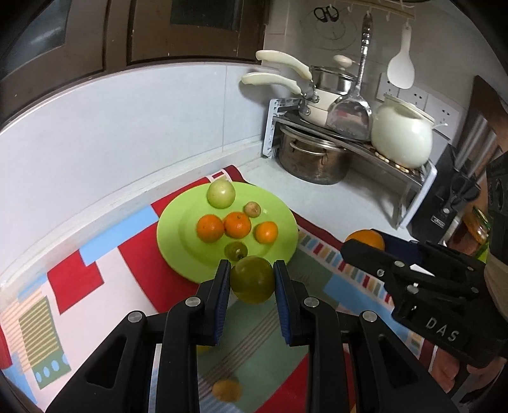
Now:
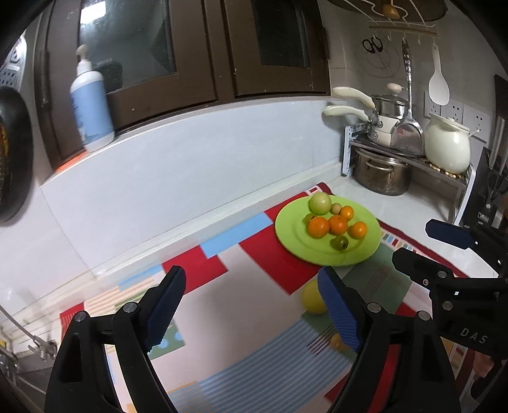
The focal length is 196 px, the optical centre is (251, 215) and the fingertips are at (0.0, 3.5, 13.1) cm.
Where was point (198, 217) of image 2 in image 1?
[76, 216]
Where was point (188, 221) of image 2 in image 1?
[69, 219]
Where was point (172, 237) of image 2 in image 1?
[54, 240]
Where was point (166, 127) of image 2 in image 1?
[40, 109]
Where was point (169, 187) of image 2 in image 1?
[41, 184]
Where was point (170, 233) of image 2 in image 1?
[52, 235]
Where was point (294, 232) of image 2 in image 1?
[180, 233]
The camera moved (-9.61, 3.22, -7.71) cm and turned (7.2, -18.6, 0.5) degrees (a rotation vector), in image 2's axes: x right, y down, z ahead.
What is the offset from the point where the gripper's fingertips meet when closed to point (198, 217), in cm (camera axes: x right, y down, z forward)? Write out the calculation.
In image 1: (76, 216)
Lens distortion: too large to triangulate
Depth ≈ 37.4 cm
Right of the camera ≈ -10.5 cm
Down from the camera ≈ 0.4 cm
Offset = (right, down, depth) - fingertips = (-10.5, 0.4, 37.4) - (0.0, 3.5, 13.1) = (-10.5, -3.1, 24.3) cm
If I closed now, would that point be between the fingertips? no
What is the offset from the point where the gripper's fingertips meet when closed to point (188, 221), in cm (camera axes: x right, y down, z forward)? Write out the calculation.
In image 1: (69, 219)
Lens distortion: too large to triangulate
Depth ≈ 36.4 cm
Right of the camera ≈ -12.3 cm
Down from the camera ≈ 1.1 cm
Offset = (right, down, depth) - fingertips = (-12.3, 1.1, 36.4) - (0.0, 3.5, 13.1) = (-12.3, -2.4, 23.3) cm
If I closed now, would that point be between the fingertips? no
